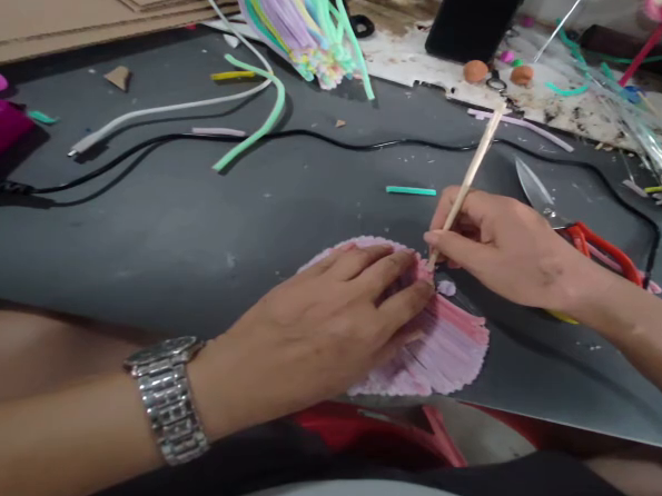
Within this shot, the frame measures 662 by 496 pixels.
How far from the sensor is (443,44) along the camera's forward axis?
35.3cm

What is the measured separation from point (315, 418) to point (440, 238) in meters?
0.387

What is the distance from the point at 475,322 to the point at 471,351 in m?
0.027

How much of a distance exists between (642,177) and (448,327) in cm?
31.0

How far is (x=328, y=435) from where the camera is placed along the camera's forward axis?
448 mm

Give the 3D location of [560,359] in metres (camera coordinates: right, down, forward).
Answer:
(0.175, 0.114, 0.258)

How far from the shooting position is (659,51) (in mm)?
354

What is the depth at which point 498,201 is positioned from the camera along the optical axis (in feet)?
0.660

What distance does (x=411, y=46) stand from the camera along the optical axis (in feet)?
1.231

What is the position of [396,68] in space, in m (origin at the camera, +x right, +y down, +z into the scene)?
(0.070, -0.256, 0.360)

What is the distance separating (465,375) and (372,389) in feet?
0.210

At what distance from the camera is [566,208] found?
0.999 ft

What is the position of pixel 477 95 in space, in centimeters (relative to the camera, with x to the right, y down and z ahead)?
(15.6, -21.6, 34.4)

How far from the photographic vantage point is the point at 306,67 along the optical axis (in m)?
0.342

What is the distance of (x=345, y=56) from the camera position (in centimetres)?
32.3

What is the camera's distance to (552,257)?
177 mm

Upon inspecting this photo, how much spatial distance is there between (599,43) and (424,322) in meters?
0.490
